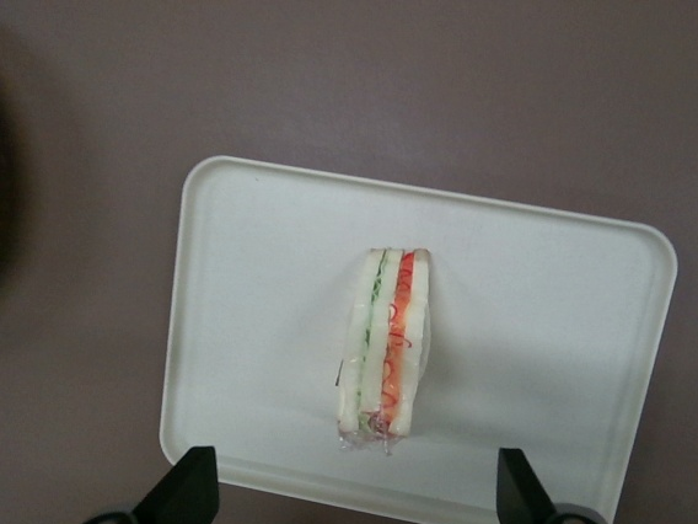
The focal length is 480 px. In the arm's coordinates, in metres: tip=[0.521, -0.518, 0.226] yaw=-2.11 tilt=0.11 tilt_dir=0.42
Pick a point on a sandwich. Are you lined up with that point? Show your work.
Sandwich: pixel (385, 347)
Where the gripper would land: (395, 361)
Offset right in the image ≈ -0.007 m
Offset up in the image ≈ 0.008 m
Image right, in the arm's axes = (cos(yaw), sin(yaw)) = (cos(-2.11), sin(-2.11)) = (-0.513, -0.858)
Image up, in the arm's axes = (-sin(yaw), cos(yaw)) = (0.858, -0.513)
Move = offset right * image right + offset up * image up = -0.007 * (-0.513, -0.858) + 0.008 * (0.858, -0.513) = (0.010, 0.002) m
New position = tip + move = (0.521, -0.518) + (0.010, 0.002) = (0.531, -0.516) m
Distance to move = sqrt(0.010^2 + 0.002^2) = 0.010 m
Lined up (within 0.02 m)? 0.010 < 0.02, so yes
